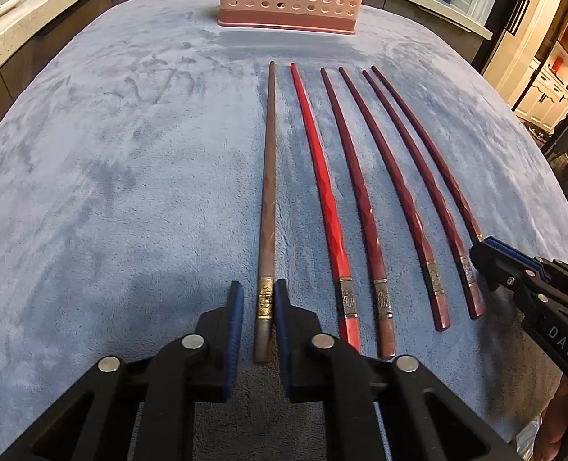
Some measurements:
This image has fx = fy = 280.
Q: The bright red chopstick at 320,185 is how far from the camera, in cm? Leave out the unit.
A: 15.8
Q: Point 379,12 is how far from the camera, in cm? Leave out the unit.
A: 41.3
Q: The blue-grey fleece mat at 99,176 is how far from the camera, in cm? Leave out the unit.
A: 14.0
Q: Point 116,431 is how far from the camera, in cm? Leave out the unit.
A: 4.6
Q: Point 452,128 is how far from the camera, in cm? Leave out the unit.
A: 22.1
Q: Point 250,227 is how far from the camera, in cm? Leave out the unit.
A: 14.1
